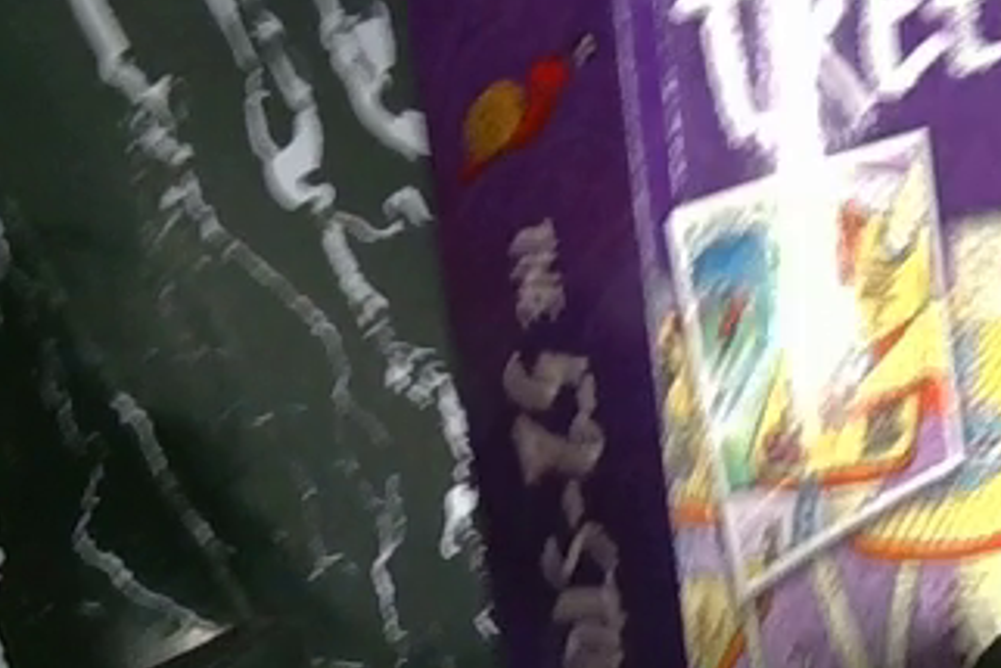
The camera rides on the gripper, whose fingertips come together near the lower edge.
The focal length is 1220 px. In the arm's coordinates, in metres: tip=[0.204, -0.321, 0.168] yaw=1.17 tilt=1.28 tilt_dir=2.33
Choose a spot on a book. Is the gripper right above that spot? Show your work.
Book: at (909, 107)
Where the gripper would land: (644, 665)
Offset right in the image ~ -0.015 m, after correcting for the viewing angle (in raw pixels, the point is right of the landing spot)
Offset up in the image ~ 0.053 m
Image right, in the arm's axes = (cos(yaw), sin(yaw)) = (cos(1.17), sin(1.17)) = (0.390, 0.921)
Image up, in the arm's axes = (-sin(yaw), cos(yaw)) = (-0.921, 0.390)
Move = offset right * image right + offset up * image up = -0.015 * (0.390, 0.921) + 0.053 * (-0.921, 0.390) = (-0.055, 0.007) m
Target = tip + move = (0.204, -0.321) + (-0.055, 0.007) = (0.149, -0.314) m
Length of the move = sqrt((-0.055)**2 + 0.007**2) = 0.055 m
Lined up (within 0.02 m)? 0.055 >= 0.02, so no
